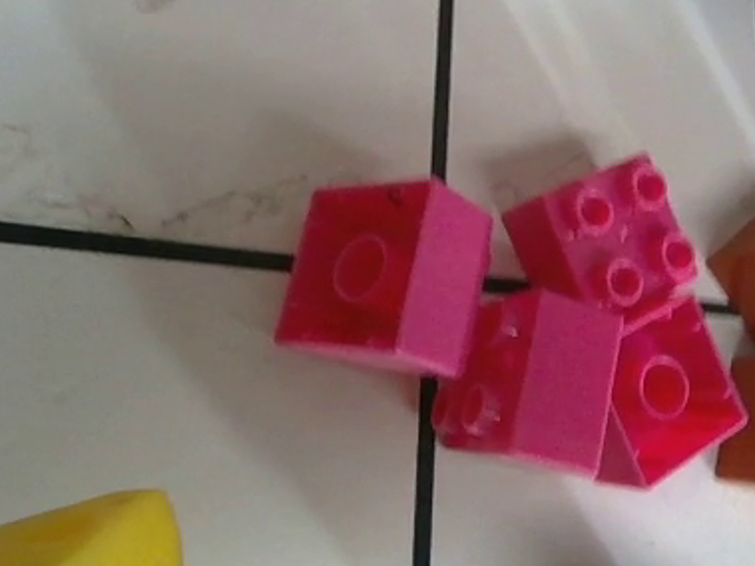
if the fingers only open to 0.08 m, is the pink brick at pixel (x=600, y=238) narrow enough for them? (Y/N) Y.
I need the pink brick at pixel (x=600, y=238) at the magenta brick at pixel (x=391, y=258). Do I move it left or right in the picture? Left.
